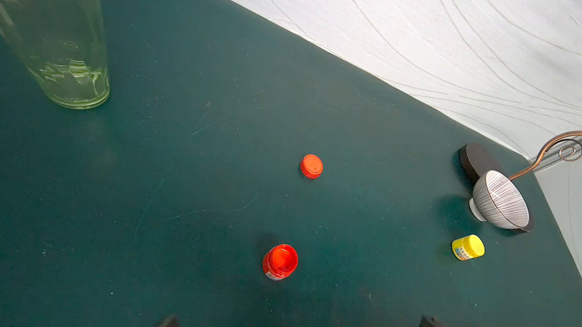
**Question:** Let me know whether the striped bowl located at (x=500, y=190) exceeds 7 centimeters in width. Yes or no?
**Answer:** Yes

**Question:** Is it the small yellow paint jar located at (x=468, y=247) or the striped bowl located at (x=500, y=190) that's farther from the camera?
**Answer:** The striped bowl

